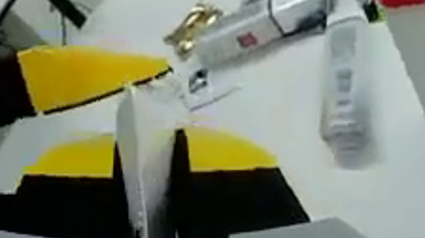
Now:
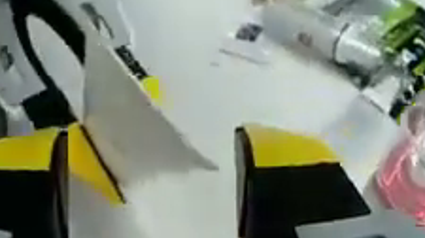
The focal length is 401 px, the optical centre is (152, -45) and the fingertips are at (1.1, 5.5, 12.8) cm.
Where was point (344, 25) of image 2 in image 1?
[268, 2]
